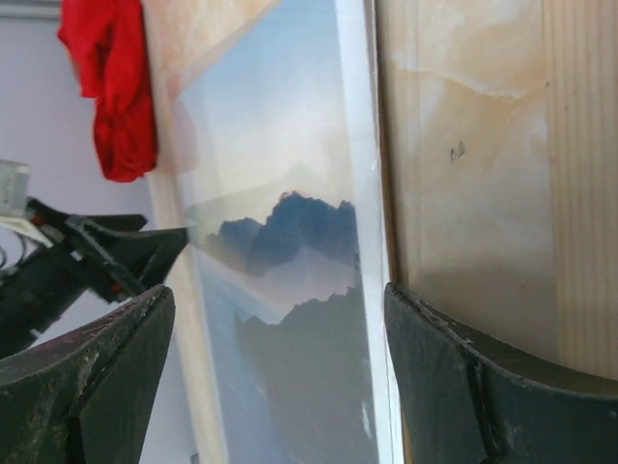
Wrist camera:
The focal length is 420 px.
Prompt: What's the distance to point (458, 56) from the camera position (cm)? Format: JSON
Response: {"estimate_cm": 11.8}

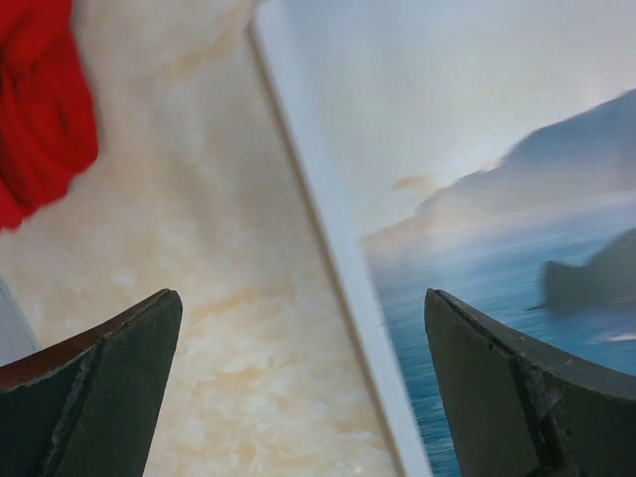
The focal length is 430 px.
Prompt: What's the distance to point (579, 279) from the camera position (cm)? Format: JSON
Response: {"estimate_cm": 24.0}

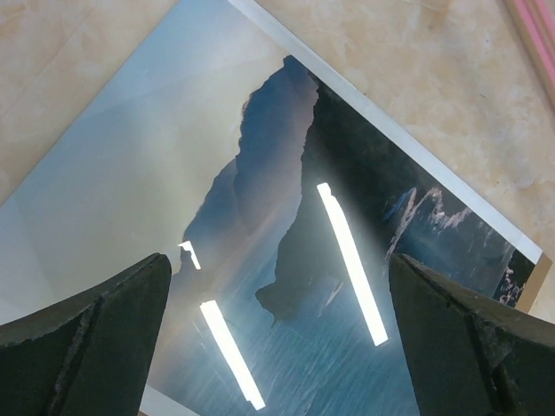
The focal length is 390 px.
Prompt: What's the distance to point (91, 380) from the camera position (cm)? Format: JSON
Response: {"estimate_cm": 8.6}

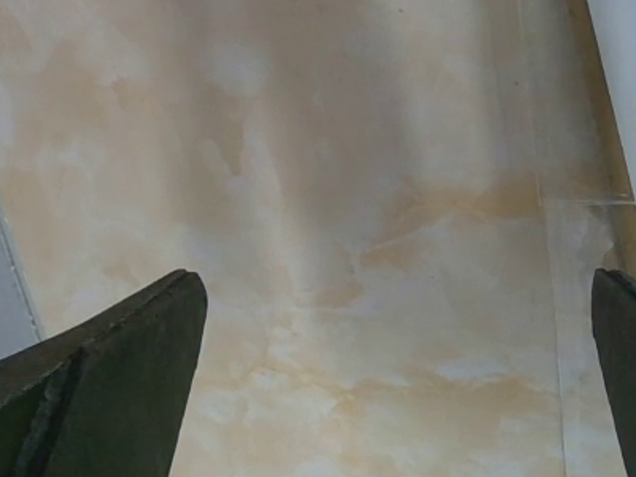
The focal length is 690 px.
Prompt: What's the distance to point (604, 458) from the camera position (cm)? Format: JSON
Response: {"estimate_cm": 16.4}

